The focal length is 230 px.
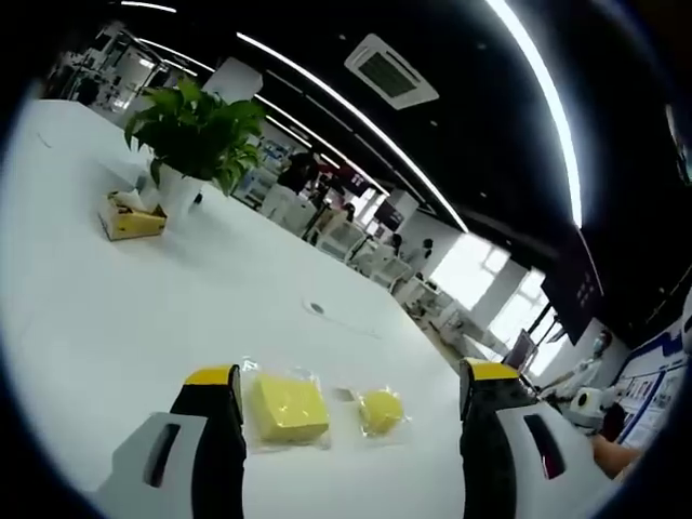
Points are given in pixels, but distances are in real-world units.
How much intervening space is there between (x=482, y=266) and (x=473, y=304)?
100.7 centimetres

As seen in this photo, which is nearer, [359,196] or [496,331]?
[359,196]

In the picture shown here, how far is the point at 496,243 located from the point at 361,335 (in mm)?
5791

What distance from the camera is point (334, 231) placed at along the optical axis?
2.93 m

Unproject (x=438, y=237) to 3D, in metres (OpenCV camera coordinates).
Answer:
(2.601, -0.648, 6.382)

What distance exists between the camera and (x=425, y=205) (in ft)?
21.42

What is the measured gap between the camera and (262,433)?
194 millimetres

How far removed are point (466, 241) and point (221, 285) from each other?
634.0cm

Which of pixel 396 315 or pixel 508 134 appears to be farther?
pixel 508 134

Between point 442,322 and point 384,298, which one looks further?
point 442,322

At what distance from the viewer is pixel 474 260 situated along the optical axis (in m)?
5.31

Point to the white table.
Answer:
[130, 314]

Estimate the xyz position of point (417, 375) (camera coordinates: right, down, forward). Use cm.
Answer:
(20.5, 35.3, 60.8)

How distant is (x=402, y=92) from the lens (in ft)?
6.80

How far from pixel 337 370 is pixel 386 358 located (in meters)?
0.23

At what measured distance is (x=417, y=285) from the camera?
15.764 ft

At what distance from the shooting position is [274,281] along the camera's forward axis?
564mm

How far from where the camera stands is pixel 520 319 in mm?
3795
